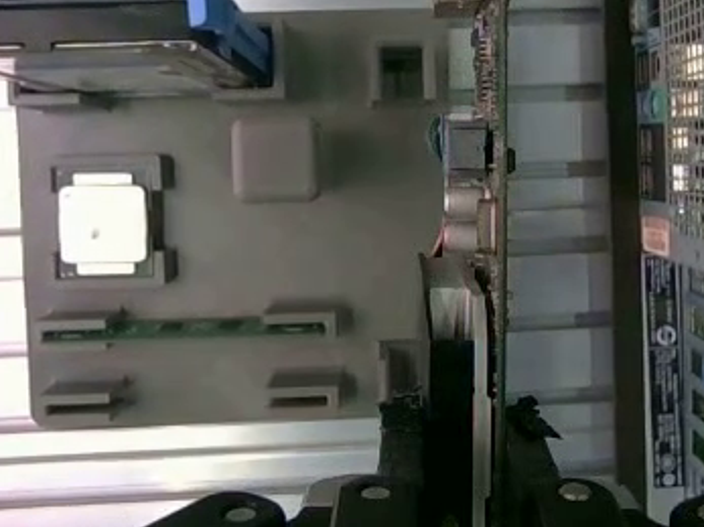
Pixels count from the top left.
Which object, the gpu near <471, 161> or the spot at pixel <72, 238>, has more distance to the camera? The spot at pixel <72, 238>.
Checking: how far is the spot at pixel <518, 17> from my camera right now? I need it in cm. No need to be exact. Around 39 cm.
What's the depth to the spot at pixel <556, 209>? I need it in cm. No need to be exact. Around 40 cm.
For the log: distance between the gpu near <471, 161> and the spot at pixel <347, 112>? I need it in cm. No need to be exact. Around 26 cm.
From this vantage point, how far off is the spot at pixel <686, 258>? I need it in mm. Around 328 mm.
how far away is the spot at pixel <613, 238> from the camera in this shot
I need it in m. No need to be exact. Around 0.39 m.
